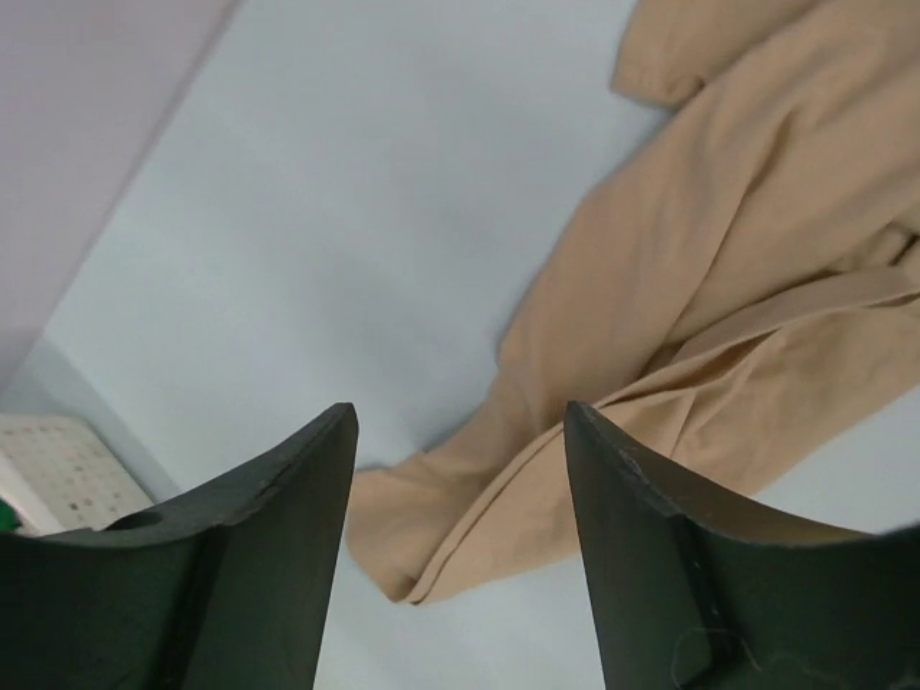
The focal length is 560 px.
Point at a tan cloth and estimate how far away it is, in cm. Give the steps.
Location: (723, 298)
Endpoints: (560, 243), (858, 421)
Size in the image = sqrt((858 - 560)**2 + (421 - 243)**2) = 347 px
Physical size ~ 19.4 cm
Depth = focal length * physical size / size in the image = 560 * 19.4 / 347 = 31.3 cm
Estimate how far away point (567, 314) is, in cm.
34.1
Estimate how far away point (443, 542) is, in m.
0.358
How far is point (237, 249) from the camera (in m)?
0.418
